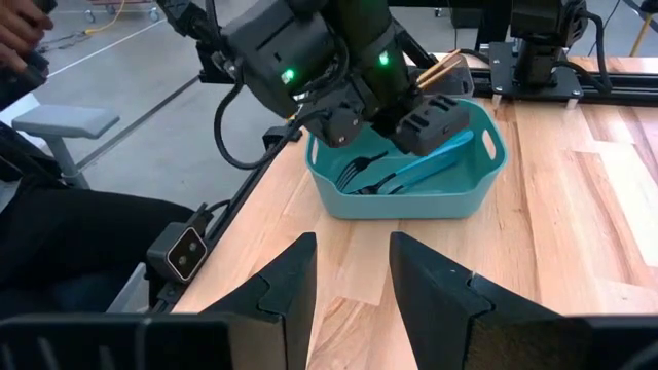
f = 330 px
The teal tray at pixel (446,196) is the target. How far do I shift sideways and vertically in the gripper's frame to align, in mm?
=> Right 111 mm and down 73 mm
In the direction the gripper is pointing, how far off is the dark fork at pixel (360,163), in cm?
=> 34.1 cm
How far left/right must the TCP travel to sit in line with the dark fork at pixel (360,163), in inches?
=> Right 1.4 in
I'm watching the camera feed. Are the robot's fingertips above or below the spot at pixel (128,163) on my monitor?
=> Below
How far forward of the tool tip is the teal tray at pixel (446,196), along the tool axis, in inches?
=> 8.6 in
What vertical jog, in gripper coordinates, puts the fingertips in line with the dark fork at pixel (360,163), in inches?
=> Down 2.9 in
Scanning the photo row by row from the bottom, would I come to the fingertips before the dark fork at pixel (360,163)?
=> Yes
